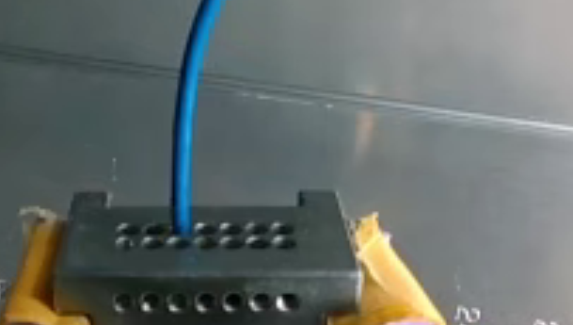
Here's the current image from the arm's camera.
> More than 540mm between the camera and point x=128, y=100? Return JSON.
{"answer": false}
> camera to point x=407, y=100 distance pls
(Unit: mm) Return JSON.
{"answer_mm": 224}
> Distance from point x=289, y=154 to point x=407, y=100 in mm? Return JSON.
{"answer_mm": 34}
> what is distance of point x=91, y=250 to the camera
(Unit: mm) Return JSON.
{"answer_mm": 118}
